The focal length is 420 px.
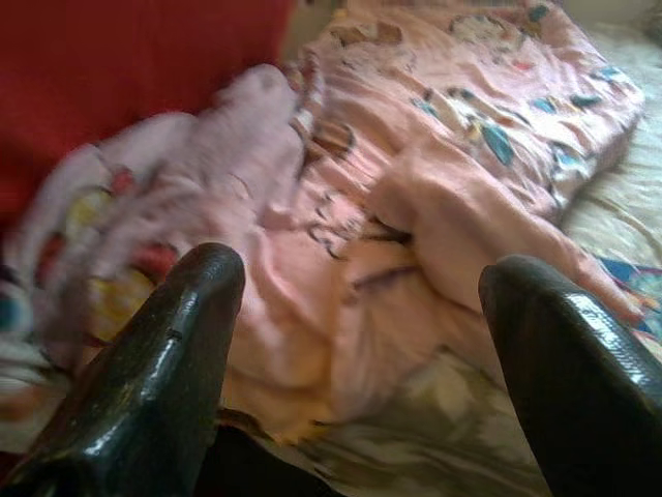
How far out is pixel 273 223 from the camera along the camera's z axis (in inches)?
16.55

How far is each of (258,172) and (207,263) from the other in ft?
1.17

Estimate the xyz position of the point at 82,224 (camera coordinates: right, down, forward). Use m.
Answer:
(-0.214, -0.022, 0.355)

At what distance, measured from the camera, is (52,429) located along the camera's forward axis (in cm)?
5.4

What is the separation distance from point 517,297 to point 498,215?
9.94 inches

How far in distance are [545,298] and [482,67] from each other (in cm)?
89.3

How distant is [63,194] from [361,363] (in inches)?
11.17

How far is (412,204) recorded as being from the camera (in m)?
0.34

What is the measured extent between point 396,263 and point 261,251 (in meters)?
0.12

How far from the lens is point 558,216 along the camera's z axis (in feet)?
1.47

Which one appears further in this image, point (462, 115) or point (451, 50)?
point (451, 50)

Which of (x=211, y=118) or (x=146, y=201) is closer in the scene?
(x=146, y=201)

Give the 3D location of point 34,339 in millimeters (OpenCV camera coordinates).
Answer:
(-219, 65, 307)

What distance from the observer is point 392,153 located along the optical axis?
1.784ft

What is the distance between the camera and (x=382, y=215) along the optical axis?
14.62 inches

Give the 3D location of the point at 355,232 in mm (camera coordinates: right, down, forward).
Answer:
(21, -17, 412)

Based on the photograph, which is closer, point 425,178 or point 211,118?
point 425,178

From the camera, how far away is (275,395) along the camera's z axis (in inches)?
13.16

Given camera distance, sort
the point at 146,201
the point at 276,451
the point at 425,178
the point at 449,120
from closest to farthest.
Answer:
the point at 425,178
the point at 146,201
the point at 276,451
the point at 449,120

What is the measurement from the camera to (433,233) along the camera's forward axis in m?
0.34

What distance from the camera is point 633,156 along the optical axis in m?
0.66

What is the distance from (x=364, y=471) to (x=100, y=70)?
0.46 metres

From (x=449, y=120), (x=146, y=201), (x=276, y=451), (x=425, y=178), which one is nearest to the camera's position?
(x=425, y=178)
